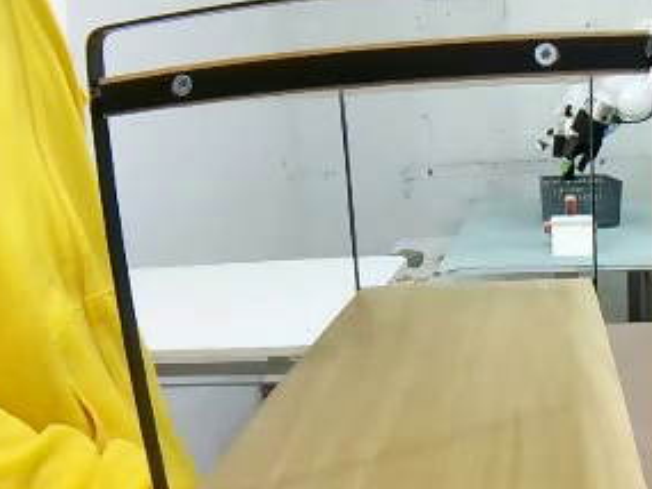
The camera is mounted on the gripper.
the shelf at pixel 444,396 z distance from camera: 0.431 meters
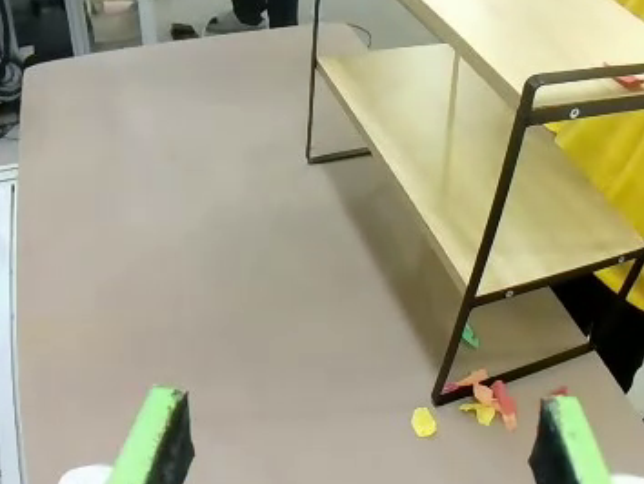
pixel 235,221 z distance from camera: 0.800 meters
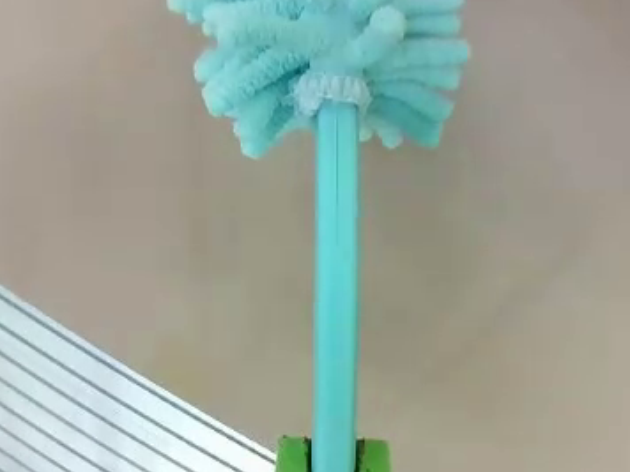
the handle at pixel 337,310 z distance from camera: 0.132 meters
